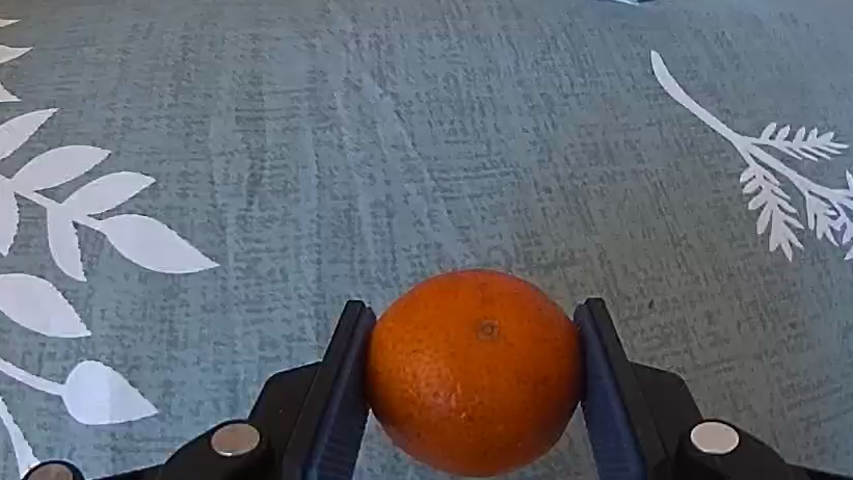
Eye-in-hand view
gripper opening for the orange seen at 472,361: 3.7 cm.
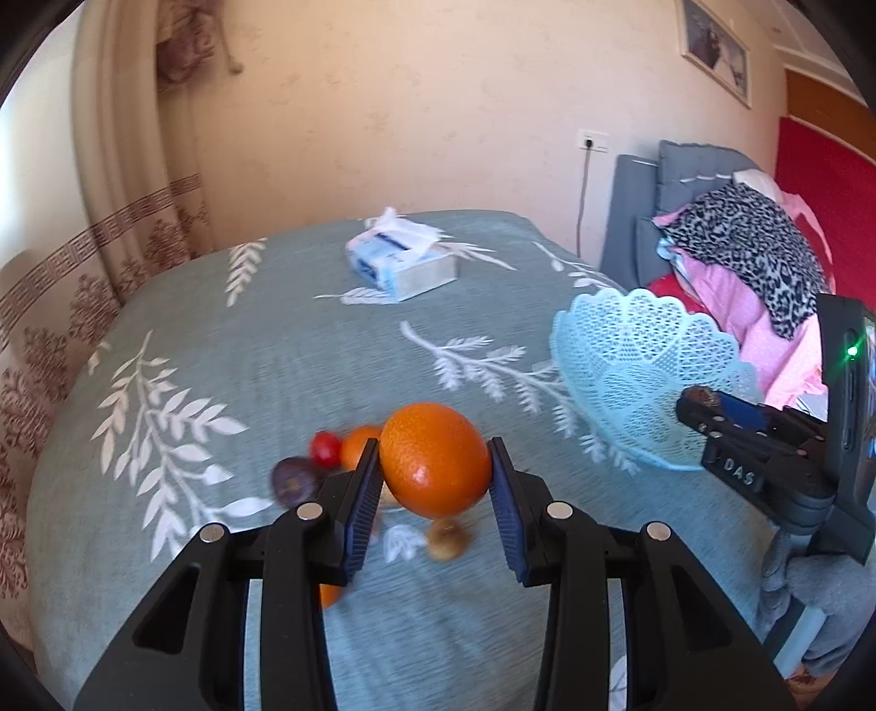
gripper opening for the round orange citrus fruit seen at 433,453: 3.3 cm.
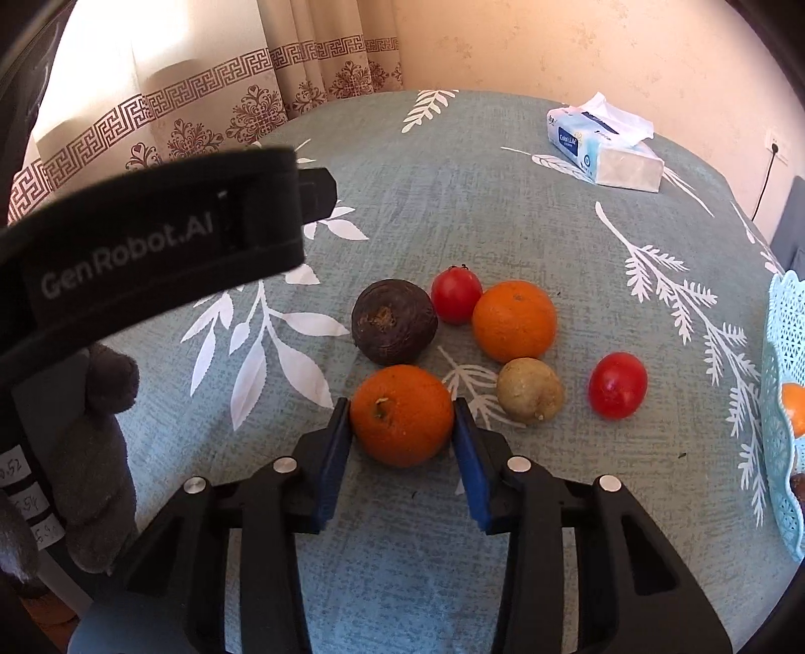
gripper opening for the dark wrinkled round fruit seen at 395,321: 3.9 cm.
